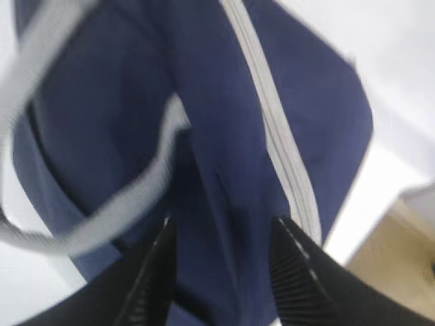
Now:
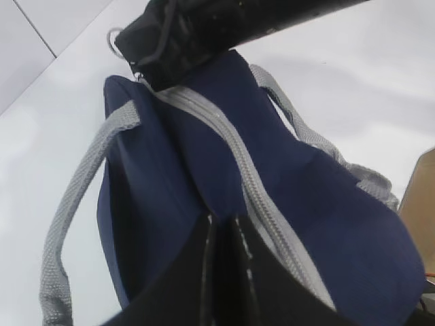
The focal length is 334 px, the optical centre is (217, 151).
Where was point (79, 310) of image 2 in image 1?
out of view
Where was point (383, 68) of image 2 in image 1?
[392, 79]
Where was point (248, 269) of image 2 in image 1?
on the gripper
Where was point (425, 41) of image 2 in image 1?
out of view
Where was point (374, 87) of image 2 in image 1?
[378, 92]
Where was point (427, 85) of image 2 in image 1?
[427, 113]
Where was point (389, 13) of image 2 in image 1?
[416, 31]
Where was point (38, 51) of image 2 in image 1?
out of view
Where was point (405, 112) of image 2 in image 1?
[399, 129]
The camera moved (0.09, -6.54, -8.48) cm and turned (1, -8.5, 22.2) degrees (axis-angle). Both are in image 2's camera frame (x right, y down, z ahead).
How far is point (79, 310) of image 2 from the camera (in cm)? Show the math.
In image 1: out of view, so can't triangulate
Depth by eye ≈ 41.5 cm
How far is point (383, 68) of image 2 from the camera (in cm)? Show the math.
In image 1: (392, 79)
Lens distortion: small
Corrected for the turn = (392, 79) rotated by (-1, 8.5, -22.2) degrees = (414, 3)
Parallax in y = 3 − 68 = -65 px
Pixels from centre = 3 − 151 = -148 px
Depth = (focal length × move down − pixels from centre × move ahead) ÷ parallax = (334 × (-6.54) − (-148) × (-8.48)) ÷ (-65) = (-2184.36 − 1255.04) ÷ (-65) = -3439.4 ÷ (-65) = 52.9 cm
